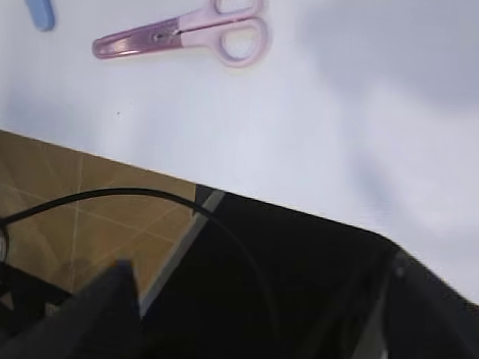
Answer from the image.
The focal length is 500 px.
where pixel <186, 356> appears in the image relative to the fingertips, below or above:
below
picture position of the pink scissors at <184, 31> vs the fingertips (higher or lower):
higher
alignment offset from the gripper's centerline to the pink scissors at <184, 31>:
0.04 metres to the left, then 0.02 metres up
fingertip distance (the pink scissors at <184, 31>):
0.23 metres
